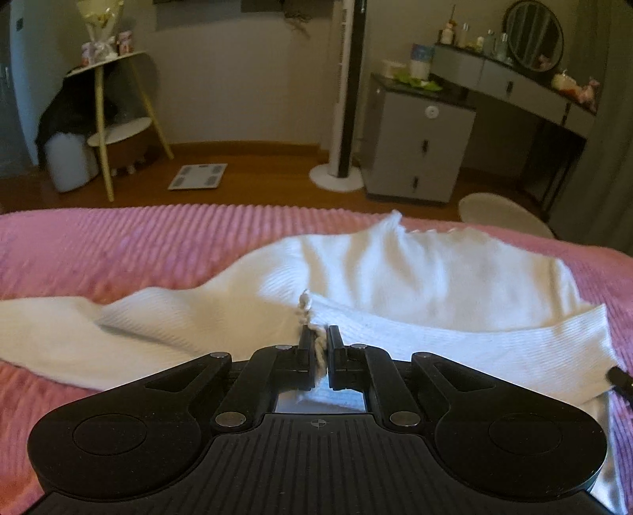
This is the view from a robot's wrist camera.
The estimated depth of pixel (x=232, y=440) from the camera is 2.1 inches.
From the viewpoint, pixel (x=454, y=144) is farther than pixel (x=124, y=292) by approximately 32.4 inches.
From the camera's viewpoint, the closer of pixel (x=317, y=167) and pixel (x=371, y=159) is pixel (x=371, y=159).
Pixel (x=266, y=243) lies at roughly 12.2 inches from the camera.
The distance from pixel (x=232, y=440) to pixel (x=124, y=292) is 10.3 inches.
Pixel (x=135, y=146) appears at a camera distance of 51.5 inches.
